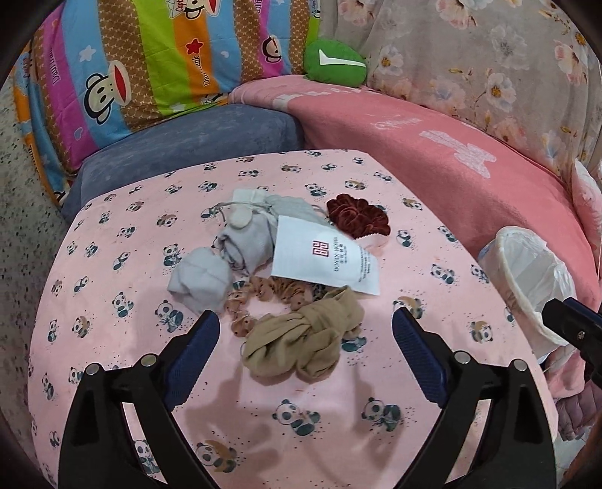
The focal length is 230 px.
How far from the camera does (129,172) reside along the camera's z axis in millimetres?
401

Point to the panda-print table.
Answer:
[113,339]

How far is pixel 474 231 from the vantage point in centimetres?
41.5

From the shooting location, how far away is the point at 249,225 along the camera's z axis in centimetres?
21.3

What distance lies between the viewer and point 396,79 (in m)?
0.88

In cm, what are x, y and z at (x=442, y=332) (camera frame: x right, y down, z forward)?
(13.7, 8.7, 19.4)

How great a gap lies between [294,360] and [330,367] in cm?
3.0

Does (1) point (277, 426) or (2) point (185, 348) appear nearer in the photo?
(2) point (185, 348)

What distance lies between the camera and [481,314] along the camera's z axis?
20.5 cm

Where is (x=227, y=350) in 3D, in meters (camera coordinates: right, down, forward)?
(-0.068, 0.090, 0.178)

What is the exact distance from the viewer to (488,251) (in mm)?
316

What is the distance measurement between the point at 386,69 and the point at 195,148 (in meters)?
1.00

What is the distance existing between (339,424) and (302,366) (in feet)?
0.20

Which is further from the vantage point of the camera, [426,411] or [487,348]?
[487,348]

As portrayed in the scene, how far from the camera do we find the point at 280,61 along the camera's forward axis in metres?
0.83

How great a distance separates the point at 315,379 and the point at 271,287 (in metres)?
0.09

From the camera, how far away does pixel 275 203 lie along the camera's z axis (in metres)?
0.25

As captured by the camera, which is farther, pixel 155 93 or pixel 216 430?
pixel 155 93
